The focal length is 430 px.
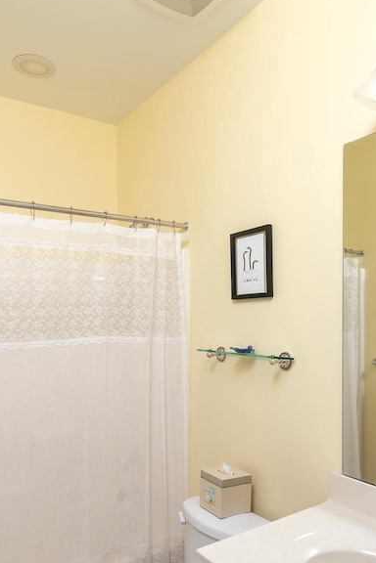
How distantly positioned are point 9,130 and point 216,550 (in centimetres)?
226

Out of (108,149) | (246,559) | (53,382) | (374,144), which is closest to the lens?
(246,559)

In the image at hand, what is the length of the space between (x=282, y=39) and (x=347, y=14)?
0.27 m

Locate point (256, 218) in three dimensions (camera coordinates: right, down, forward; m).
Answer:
(0.25, -0.22, 1.68)

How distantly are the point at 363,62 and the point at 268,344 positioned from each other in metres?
0.91

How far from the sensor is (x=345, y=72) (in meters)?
1.41

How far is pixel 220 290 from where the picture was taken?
1835 millimetres

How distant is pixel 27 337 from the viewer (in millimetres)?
1624

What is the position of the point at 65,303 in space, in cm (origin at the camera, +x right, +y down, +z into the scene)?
(-49, 10, 171)

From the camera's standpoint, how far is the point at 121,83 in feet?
7.47

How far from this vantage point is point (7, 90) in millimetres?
2335

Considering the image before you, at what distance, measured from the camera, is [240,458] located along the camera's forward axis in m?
1.64

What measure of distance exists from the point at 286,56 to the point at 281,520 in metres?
1.51

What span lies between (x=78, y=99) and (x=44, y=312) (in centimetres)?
130

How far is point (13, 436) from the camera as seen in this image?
1561mm

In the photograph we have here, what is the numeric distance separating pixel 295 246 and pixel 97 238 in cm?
80

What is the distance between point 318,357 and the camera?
4.53 ft

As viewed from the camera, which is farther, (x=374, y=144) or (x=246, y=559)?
(x=374, y=144)

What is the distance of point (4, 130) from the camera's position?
239 centimetres

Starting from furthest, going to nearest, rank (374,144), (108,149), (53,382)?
1. (108,149)
2. (53,382)
3. (374,144)

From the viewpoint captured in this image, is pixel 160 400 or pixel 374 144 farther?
pixel 160 400

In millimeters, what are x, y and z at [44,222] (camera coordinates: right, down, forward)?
(-548, -214, 1700)
